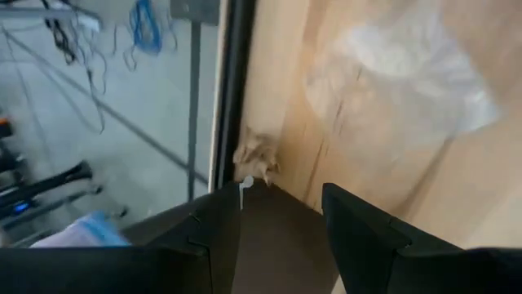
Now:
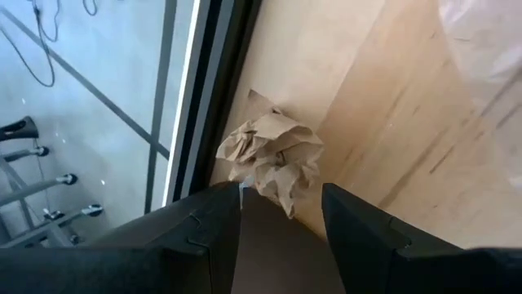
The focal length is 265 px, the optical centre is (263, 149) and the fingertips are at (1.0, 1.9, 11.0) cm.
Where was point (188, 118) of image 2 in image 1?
[218, 147]
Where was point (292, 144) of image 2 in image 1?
[264, 151]
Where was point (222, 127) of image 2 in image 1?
[235, 149]
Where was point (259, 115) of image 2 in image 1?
[250, 139]
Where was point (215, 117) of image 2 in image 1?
[231, 143]
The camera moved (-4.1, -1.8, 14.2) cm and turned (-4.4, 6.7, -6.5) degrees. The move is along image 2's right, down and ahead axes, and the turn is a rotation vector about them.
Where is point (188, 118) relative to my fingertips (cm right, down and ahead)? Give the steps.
Match in image 1: (218, 147)
Lens distortion: small
Without the rotation = (218, 147) rotated by (4.4, -6.7, 6.5) degrees = (187, 119)
Shift in x = 187 - 188 = -1 px, too small to triangulate
Estimated depth ≈ 15.4 cm
Right of the camera = (x - centre x) × depth / focal length = (188 - 263) × 15.4 / 265 = -4.4 cm
Down from the camera = (y - centre y) × depth / focal length = (118 - 149) × 15.4 / 265 = -1.8 cm
From the fingertips = (right, down, depth) - fingertips = (-4.4, -1.8, 15.4) - (1.0, 1.9, 11.0) = (-5.4, -3.7, 4.4) cm
Between the fingers? no
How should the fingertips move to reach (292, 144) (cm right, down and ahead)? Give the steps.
Match in image 1: (264, 151)
Lens distortion: small
Without the rotation = (264, 151) rotated by (4.4, -6.7, 6.5) degrees = (234, 129)
Shift in x = 234 - 292 = -58 px
Pixels from centre = 234 - 263 = -29 px
Depth = (focal length × move right - pixels from centre × move ahead) / shift = (265 × (-4.1) - (-29) × 14.2) / (-58) = (-1086.5 - (-411.8)) / (-58) = -674.7 / (-58) = 11.6 cm
Right of the camera = (x - centre x) × depth / focal length = (292 - 263) × 11.6 / 265 = 1.3 cm
Down from the camera = (y - centre y) × depth / focal length = (144 - 149) × 11.6 / 265 = -0.2 cm
From the fingertips = (right, down, depth) - fingertips = (1.3, -0.2, 11.6) - (1.0, 1.9, 11.0) = (0.3, -2.1, 0.6) cm
Between the fingers? maybe
